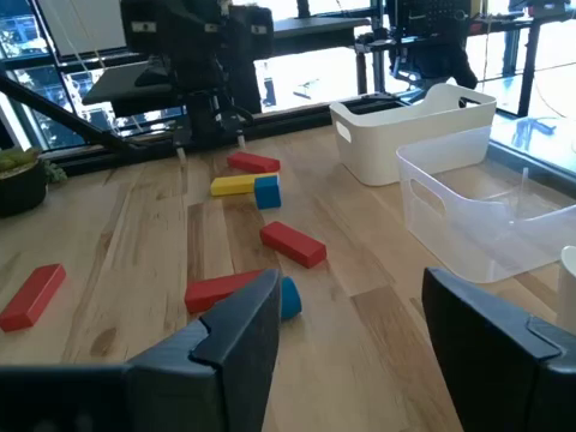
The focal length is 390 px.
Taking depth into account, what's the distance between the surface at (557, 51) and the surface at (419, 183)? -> 170.8 inches
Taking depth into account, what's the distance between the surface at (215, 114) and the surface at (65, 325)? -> 17.8 inches
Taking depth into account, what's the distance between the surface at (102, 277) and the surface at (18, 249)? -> 6.2 inches
